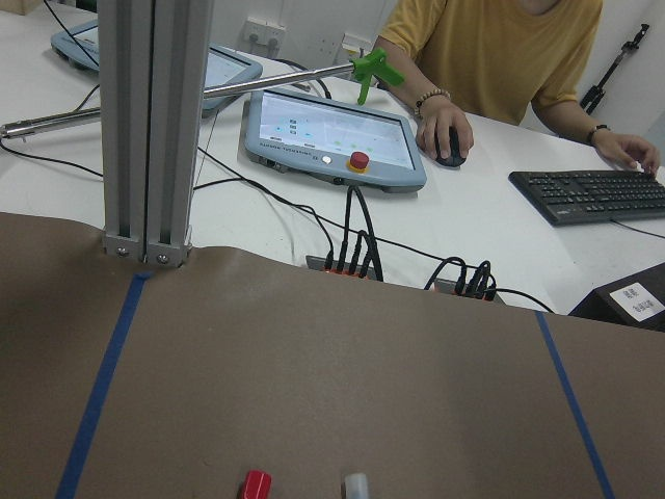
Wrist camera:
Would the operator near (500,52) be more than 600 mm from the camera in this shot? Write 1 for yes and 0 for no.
1
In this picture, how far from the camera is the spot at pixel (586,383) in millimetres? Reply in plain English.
The camera depth at the spot at pixel (586,383) is 471 mm.
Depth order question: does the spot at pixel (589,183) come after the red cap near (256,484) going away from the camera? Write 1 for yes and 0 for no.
1
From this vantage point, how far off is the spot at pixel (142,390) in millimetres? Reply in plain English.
Measured from the camera, the spot at pixel (142,390) is 342 mm away.
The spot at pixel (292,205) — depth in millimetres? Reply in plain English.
The spot at pixel (292,205) appears at a camera distance of 699 mm.
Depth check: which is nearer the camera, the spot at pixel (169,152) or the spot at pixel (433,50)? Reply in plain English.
Comparing how far the spot at pixel (169,152) and the spot at pixel (433,50) are from the camera, the nearer is the spot at pixel (169,152).
